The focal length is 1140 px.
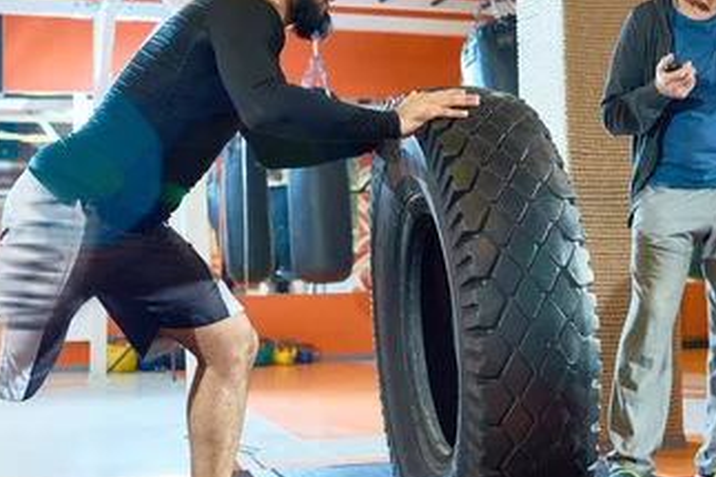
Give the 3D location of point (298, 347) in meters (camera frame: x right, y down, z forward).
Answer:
(-0.51, 0.93, 9.75)

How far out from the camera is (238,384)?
8.15 feet

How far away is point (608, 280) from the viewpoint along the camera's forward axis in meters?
3.94

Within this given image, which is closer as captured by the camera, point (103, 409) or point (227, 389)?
point (227, 389)

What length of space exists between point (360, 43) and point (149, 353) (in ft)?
26.2

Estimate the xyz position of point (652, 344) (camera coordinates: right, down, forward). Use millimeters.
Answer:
(799, 288, 3049)

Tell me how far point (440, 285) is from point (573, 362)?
25.3 inches

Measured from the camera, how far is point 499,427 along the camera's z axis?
193 centimetres

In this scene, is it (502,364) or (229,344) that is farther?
(229,344)

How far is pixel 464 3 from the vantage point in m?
9.05

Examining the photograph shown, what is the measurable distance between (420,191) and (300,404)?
4.41 m

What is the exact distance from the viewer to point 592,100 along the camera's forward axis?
3999 millimetres

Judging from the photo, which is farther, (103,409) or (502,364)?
(103,409)

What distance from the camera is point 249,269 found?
7.70 meters

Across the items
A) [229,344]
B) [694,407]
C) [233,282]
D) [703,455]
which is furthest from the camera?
[233,282]

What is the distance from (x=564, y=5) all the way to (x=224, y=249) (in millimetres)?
4294

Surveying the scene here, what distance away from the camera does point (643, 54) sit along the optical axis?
10.2 feet

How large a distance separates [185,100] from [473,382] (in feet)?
2.64

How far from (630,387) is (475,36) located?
2.77 meters

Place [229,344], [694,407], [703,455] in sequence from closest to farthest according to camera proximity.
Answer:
[229,344] < [703,455] < [694,407]

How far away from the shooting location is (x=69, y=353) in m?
9.64

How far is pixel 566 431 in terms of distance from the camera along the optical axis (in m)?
1.94

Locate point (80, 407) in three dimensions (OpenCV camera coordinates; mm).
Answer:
(-1611, 981, 6666)
